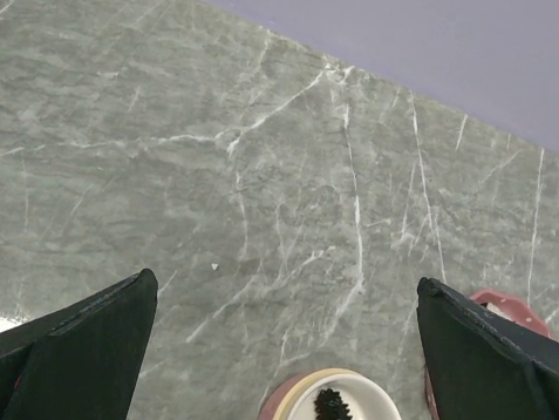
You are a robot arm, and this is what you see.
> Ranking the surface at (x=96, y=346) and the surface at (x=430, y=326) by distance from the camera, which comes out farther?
the surface at (x=430, y=326)
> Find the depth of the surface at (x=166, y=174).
around 40.6 cm
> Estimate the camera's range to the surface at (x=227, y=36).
around 48.2 cm
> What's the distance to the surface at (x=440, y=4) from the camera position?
around 46.7 cm
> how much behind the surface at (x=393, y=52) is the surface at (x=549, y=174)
around 10.8 cm
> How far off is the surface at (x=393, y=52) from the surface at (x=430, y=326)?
around 46.4 cm
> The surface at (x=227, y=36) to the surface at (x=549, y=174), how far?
around 48.3 cm
